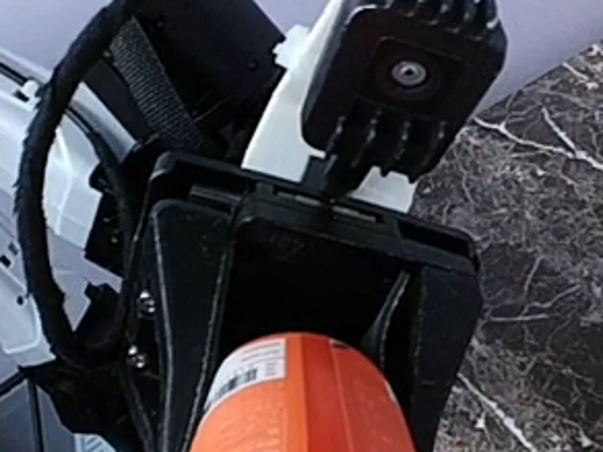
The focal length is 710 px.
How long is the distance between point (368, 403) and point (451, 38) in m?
0.076

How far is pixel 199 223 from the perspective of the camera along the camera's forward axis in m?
0.178

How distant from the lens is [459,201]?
0.608m

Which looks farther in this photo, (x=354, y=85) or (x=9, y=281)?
(x=9, y=281)

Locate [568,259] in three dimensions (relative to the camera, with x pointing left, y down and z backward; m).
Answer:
(-0.199, 0.022, -0.502)

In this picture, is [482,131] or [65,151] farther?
[482,131]

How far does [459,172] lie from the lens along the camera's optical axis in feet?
2.095

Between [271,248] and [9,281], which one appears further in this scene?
[9,281]

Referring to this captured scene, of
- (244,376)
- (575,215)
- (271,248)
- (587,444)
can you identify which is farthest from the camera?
(575,215)

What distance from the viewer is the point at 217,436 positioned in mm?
116

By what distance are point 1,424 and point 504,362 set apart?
506 mm

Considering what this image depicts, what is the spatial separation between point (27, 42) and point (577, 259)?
48.5cm

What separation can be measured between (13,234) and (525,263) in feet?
1.200

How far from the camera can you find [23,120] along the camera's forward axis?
0.301 meters

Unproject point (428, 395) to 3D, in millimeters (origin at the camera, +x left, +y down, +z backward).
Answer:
(-32, 42, -173)

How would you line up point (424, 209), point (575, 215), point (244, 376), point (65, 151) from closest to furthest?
1. point (244, 376)
2. point (65, 151)
3. point (575, 215)
4. point (424, 209)

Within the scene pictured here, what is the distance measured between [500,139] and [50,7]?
16.65 inches

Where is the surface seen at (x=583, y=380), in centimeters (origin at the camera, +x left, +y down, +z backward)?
(-18.1, 9.6, -42.1)

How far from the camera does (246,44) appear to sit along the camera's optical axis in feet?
0.842

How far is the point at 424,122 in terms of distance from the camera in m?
0.162

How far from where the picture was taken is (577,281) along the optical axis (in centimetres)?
48.3

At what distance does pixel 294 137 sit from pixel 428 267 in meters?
0.053

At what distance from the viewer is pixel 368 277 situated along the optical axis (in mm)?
196
